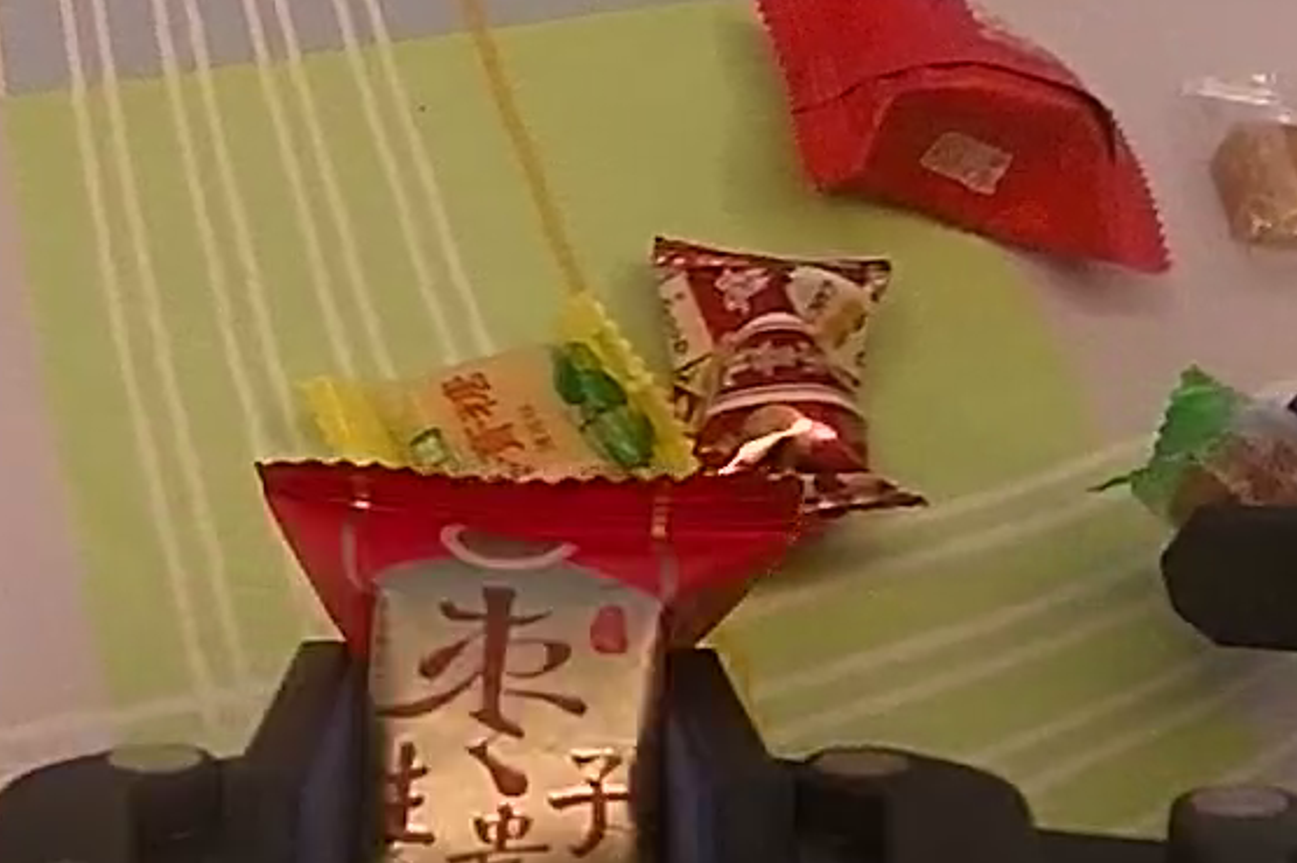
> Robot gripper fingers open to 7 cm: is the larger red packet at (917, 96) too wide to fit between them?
nope
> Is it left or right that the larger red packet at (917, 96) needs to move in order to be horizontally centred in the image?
left
